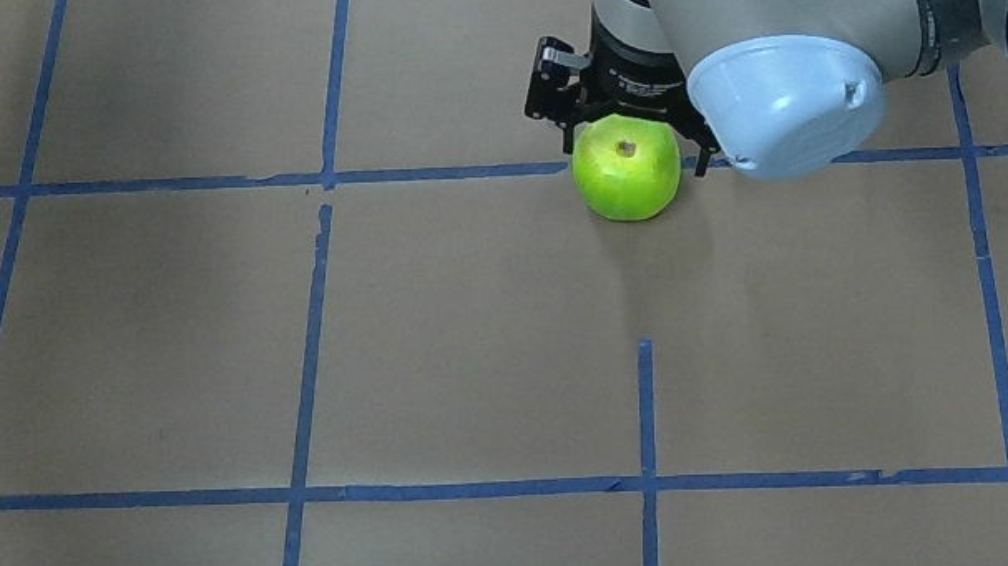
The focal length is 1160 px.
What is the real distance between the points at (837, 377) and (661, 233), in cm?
16.5
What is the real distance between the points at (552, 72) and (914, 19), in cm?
27.4
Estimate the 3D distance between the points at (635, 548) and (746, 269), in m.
0.21
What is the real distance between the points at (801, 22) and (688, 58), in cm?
5.6
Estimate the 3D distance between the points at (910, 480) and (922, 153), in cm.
24.3
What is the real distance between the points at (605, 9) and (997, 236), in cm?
37.7
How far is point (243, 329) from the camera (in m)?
0.85
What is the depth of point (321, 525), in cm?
78.7
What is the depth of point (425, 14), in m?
0.95
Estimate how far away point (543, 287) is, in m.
0.85
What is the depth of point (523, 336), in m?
0.83
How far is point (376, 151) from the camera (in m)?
0.90
